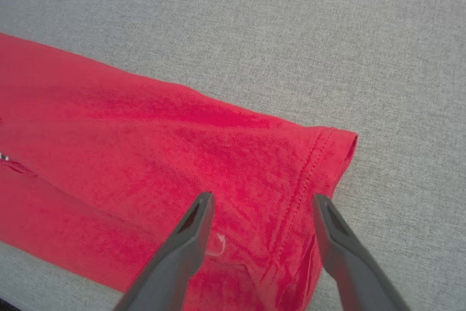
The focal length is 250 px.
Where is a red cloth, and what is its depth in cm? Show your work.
Position in the image: (131, 147)
Opposite edges: (82, 276), (142, 77)
Size in pixels = √((142 - 82)² + (276 - 77)²) = 208 px
Actual size ≈ 14.1 cm
Distance = focal length · actual size / size in pixels = 250 · 14.1 / 208 = 16.9 cm
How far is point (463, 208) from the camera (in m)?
0.143
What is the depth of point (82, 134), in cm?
17.1
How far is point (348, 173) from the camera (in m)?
0.156
